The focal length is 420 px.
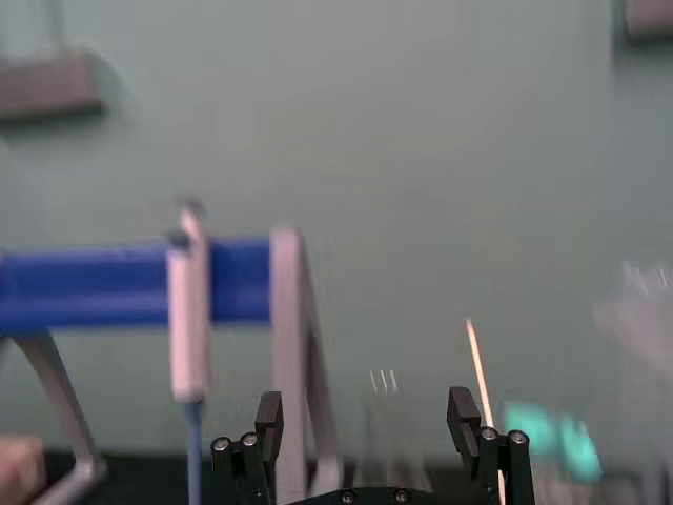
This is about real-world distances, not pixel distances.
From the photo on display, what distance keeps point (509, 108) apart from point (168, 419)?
2.744 feet

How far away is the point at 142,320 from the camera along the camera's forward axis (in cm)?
33.6

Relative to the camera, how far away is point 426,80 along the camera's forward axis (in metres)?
0.62

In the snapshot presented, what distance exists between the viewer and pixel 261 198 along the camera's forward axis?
0.71 metres

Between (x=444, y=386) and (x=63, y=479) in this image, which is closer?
(x=63, y=479)

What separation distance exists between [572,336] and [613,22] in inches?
17.87

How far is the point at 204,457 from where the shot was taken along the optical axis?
1.639 feet

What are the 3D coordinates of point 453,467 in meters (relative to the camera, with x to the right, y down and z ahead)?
(0.119, 0.220, 0.434)

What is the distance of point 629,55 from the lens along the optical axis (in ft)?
1.87

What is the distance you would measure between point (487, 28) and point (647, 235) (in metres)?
0.38

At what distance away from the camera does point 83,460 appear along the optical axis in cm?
46.3

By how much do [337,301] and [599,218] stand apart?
1.396 feet

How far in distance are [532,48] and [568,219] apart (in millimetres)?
253

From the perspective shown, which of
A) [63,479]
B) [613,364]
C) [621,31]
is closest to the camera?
[63,479]

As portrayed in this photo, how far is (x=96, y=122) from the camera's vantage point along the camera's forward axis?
0.74m

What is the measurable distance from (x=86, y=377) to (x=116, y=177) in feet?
1.38

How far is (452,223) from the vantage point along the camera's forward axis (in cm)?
64.9

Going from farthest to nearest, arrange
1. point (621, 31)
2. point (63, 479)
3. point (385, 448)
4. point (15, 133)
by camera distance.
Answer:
point (15, 133)
point (621, 31)
point (63, 479)
point (385, 448)

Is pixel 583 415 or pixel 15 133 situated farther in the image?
pixel 15 133

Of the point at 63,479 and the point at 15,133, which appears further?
the point at 15,133

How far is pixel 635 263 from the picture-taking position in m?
0.61

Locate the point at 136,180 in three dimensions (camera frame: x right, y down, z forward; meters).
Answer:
(-0.372, -0.143, 0.749)

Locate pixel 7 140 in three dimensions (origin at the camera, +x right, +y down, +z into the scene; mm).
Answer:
(-638, -228, 786)
